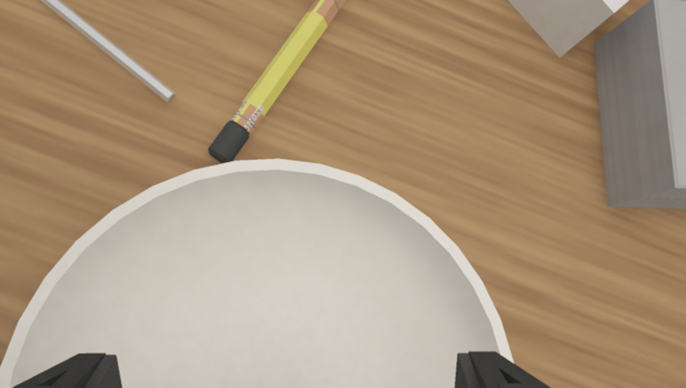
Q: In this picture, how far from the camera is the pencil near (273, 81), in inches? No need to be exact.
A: 7 inches
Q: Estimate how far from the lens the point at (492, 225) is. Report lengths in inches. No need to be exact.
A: 8 inches
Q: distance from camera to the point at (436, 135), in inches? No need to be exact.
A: 8 inches
